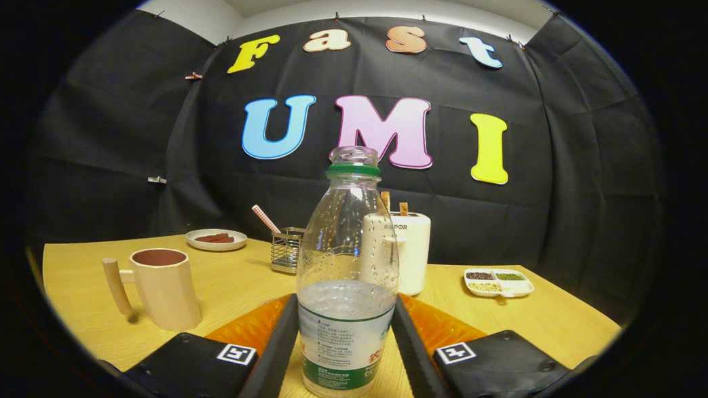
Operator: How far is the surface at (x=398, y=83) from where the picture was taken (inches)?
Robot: Approx. 29.1 inches
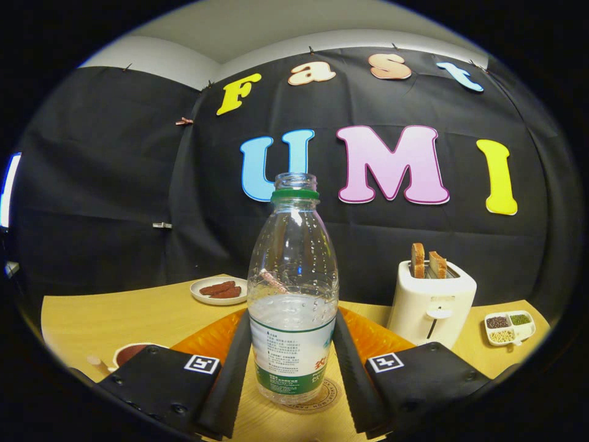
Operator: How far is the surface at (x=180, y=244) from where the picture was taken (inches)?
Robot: Approx. 39.0 inches
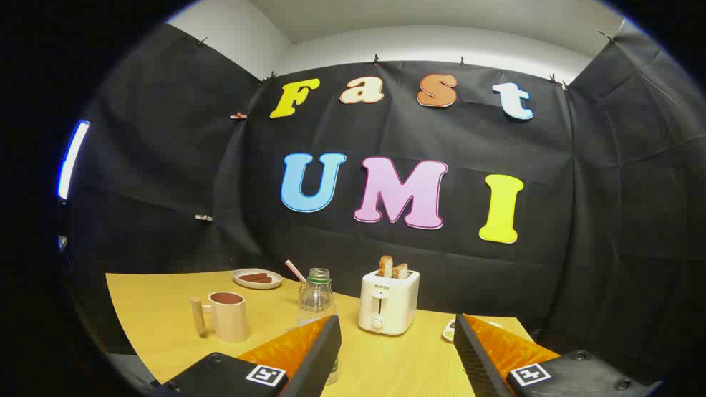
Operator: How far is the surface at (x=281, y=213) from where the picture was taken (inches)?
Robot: Approx. 43.3 inches
